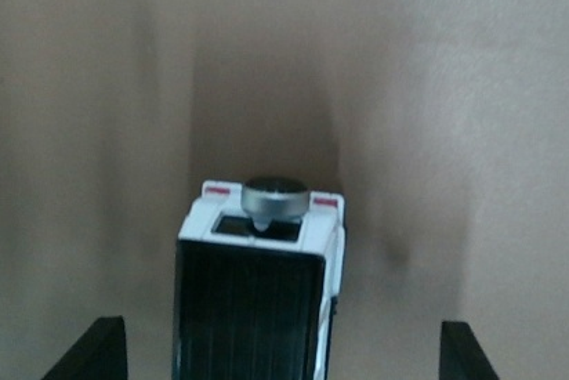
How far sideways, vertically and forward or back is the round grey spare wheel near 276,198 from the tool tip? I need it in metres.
0.003 left, 0.042 up, 0.002 forward

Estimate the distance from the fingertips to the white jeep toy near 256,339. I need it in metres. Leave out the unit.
0.013

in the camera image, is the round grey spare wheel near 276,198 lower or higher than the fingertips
higher

